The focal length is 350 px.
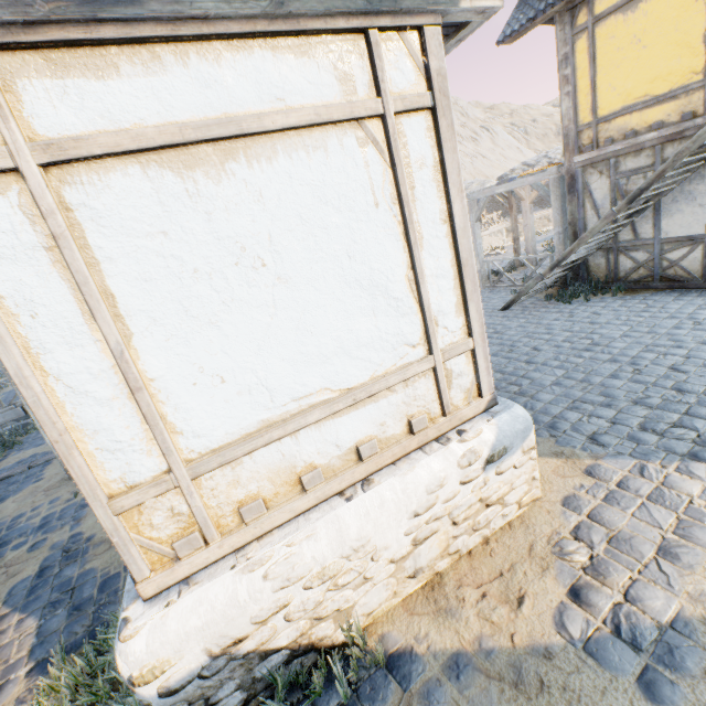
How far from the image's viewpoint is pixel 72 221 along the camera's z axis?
1742 millimetres

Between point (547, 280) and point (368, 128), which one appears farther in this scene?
point (547, 280)

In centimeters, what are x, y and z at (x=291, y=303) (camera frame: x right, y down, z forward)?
(-40, -32, 228)

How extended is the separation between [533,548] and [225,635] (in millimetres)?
2393

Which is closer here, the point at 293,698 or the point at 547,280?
the point at 293,698

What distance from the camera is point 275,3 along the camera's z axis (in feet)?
6.11

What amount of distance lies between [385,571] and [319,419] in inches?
51.1

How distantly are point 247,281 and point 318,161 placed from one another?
870mm

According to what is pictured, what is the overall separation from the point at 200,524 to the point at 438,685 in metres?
1.82

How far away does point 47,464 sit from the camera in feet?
23.8

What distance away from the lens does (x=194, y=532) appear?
7.35 feet

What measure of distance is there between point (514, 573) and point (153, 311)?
3177mm

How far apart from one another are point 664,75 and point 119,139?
9.14 meters

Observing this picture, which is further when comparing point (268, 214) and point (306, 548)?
point (306, 548)

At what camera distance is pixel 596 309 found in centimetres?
746

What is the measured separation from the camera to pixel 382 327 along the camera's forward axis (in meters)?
2.60

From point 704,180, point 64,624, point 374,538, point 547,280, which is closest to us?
point 374,538

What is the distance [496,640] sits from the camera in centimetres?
238

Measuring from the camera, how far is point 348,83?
219 centimetres

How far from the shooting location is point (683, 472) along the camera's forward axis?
3215mm

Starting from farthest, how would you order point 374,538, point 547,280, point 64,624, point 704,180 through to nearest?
point 547,280
point 704,180
point 64,624
point 374,538

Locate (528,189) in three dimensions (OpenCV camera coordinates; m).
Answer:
(6.06, -5.64, 12.16)

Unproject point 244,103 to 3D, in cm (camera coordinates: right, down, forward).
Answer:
(-61, -139, 197)
